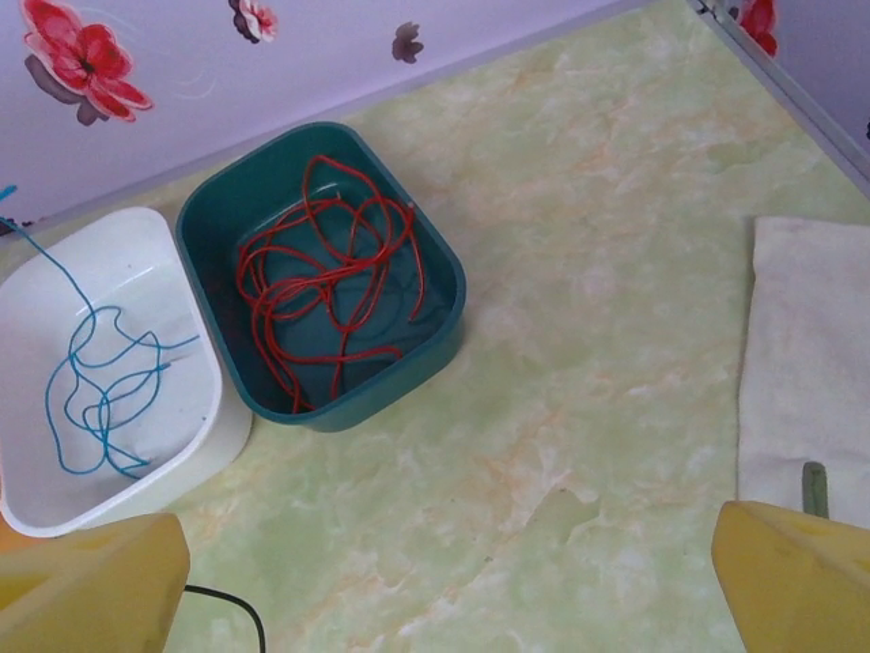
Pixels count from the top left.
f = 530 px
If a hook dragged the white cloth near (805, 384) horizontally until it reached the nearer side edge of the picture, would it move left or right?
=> Right
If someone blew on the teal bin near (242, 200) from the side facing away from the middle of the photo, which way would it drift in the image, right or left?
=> Right
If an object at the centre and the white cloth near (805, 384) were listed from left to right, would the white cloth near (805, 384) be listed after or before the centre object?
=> After
